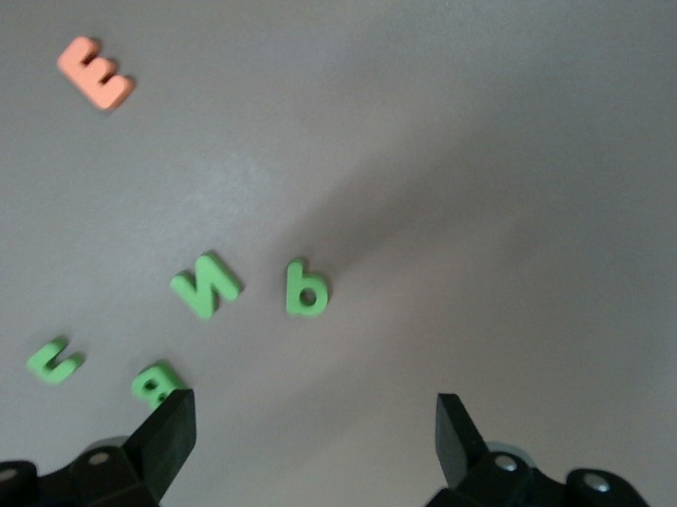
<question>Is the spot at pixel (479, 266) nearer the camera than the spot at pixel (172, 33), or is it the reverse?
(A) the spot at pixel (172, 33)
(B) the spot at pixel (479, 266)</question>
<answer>(A) the spot at pixel (172, 33)</answer>
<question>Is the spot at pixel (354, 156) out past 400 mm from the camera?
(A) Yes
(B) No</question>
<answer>(B) No</answer>
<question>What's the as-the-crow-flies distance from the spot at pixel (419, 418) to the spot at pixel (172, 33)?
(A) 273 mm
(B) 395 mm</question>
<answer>(A) 273 mm</answer>
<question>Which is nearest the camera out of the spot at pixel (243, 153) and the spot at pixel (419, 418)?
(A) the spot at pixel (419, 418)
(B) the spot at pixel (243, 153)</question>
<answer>(B) the spot at pixel (243, 153)</answer>
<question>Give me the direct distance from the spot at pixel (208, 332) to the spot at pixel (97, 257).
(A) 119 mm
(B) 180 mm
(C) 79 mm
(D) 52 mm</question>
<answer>(C) 79 mm</answer>
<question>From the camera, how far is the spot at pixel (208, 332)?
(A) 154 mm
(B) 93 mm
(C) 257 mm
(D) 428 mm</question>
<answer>(C) 257 mm</answer>
